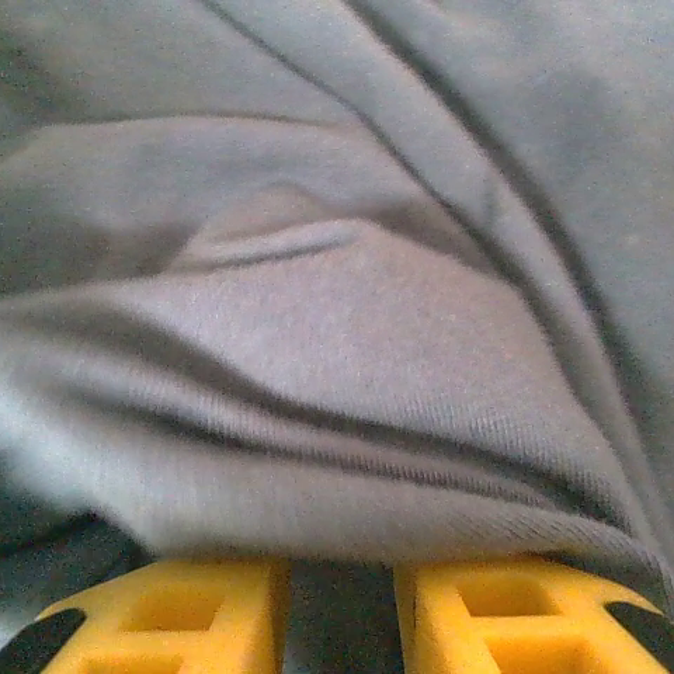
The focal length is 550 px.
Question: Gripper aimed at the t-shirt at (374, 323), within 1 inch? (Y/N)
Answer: N.

